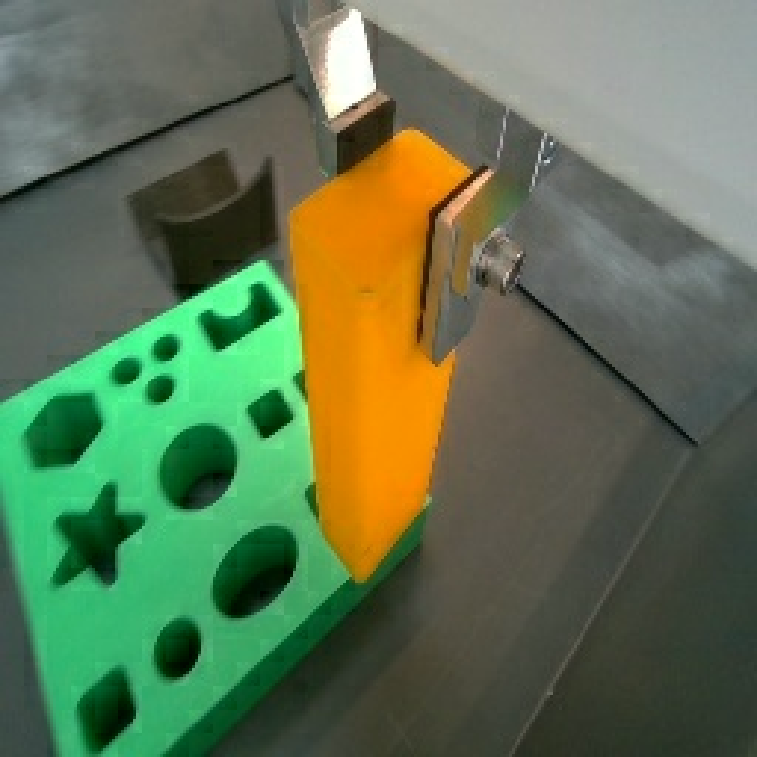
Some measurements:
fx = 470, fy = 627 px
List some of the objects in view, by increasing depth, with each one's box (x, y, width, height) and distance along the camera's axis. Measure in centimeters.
1. green shape sorting board: [0, 263, 423, 494], 28.4 cm
2. dark curved block: [157, 160, 121, 127], 45.1 cm

